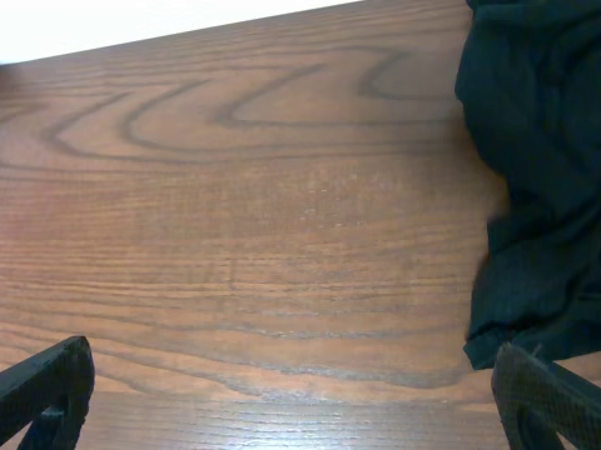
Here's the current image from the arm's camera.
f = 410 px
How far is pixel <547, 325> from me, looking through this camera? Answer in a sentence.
The depth of pixel <547, 325> is 25.5 centimetres.
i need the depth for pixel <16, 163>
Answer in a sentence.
The z-distance from the camera to pixel <16, 163> is 42.4 centimetres.
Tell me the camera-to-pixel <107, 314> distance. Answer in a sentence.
The camera is separated from pixel <107, 314> by 35.4 centimetres.
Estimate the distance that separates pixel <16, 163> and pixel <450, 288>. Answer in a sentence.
A string stretched from pixel <16, 163> to pixel <450, 288> would measure 44.5 centimetres.
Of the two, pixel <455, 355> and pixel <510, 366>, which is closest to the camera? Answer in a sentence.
Of pixel <455, 355> and pixel <510, 366>, the shallower in depth is pixel <510, 366>.
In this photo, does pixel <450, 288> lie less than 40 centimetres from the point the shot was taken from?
Yes.
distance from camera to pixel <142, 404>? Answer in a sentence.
Pixel <142, 404> appears at a camera distance of 32.6 centimetres.
